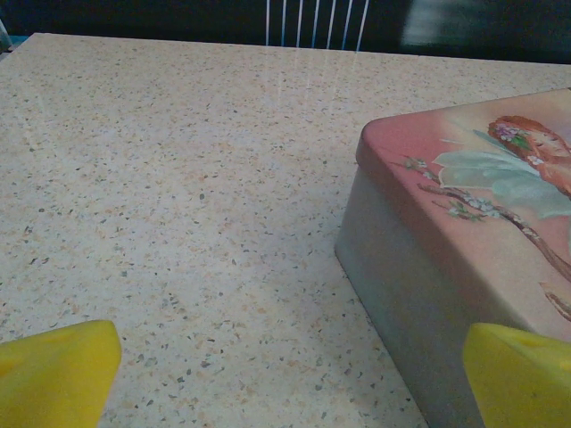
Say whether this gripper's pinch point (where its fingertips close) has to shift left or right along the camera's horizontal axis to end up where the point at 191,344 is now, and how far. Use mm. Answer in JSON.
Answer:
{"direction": "left", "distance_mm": 47}

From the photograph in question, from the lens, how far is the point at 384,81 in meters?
0.36

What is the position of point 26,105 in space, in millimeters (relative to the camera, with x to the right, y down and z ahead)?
(-222, -93, 295)

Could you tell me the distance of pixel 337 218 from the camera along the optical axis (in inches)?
8.93

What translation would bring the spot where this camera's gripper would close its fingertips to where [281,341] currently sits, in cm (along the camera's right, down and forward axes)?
(-0.3, 2.9, 7.8)

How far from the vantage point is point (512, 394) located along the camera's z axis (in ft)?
0.24

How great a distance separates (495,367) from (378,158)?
83mm

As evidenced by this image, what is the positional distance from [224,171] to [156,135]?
0.07 m

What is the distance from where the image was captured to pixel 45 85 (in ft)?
1.05

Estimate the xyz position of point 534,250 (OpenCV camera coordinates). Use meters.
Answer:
(0.078, 0.011, 0.108)

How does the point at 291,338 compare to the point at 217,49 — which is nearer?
the point at 291,338

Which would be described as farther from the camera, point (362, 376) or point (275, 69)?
point (275, 69)

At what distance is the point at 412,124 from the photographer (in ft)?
0.50

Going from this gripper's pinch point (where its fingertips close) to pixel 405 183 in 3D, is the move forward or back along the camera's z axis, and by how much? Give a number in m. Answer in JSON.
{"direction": "forward", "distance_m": 0.034}

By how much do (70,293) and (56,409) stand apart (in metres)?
0.13

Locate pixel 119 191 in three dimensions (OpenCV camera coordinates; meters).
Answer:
(-0.111, -0.015, 0.233)

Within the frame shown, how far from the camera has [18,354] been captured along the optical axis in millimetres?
71

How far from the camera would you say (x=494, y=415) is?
0.265ft

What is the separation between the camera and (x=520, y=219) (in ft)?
0.38

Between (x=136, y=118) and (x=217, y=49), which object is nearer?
(x=136, y=118)

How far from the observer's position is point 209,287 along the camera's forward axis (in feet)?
0.62

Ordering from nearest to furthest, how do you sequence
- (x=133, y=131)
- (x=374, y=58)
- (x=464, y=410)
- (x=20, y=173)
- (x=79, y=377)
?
(x=79, y=377)
(x=464, y=410)
(x=20, y=173)
(x=133, y=131)
(x=374, y=58)

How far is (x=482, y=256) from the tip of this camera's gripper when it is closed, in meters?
0.06

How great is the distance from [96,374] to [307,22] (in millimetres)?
417

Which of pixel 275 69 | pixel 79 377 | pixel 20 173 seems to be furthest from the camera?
pixel 275 69

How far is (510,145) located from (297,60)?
28.5cm

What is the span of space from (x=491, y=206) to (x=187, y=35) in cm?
40.5
